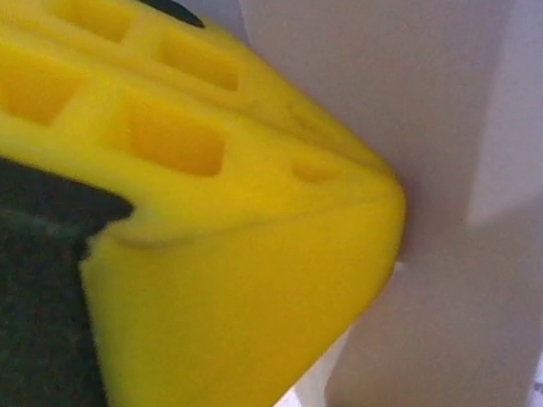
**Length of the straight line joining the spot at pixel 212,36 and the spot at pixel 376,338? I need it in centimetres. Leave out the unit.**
4.7

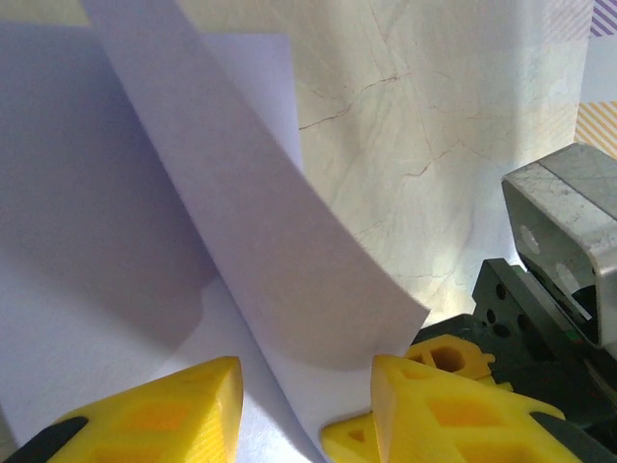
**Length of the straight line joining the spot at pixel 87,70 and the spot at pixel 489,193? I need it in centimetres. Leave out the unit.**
27.6

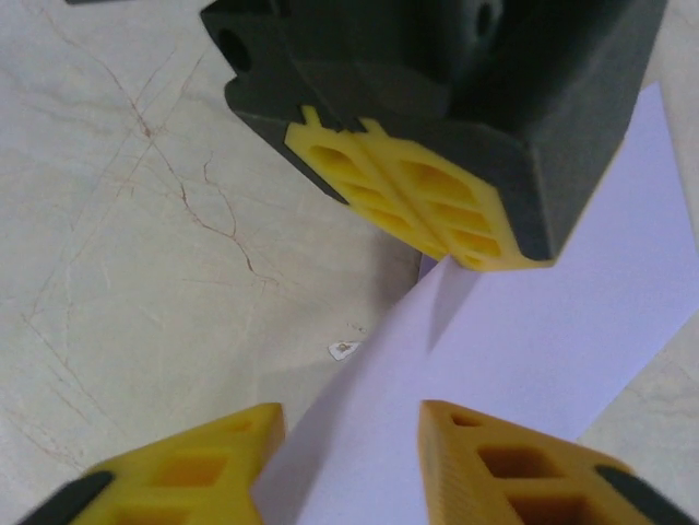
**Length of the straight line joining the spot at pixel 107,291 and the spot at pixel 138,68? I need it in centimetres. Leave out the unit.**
6.9

